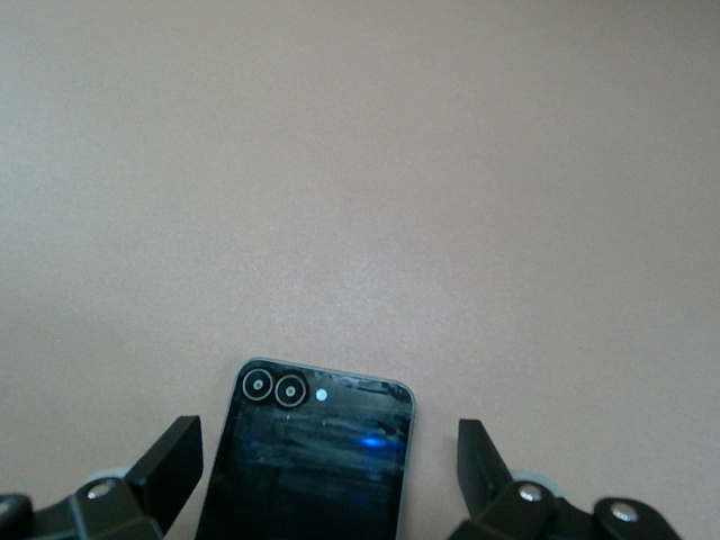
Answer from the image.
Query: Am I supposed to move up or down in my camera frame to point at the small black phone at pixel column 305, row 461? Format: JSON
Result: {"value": "down"}
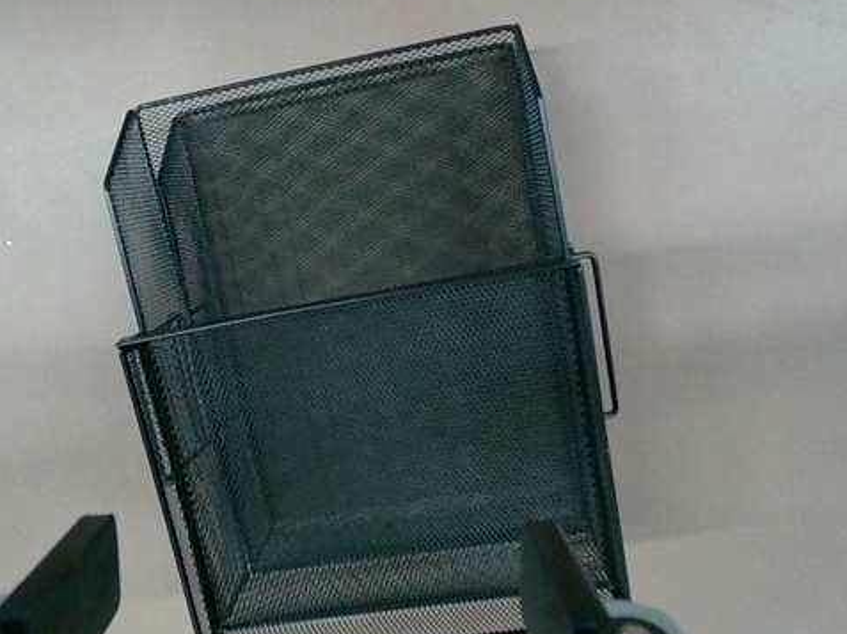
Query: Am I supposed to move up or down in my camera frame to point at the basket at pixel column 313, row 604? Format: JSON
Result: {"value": "down"}
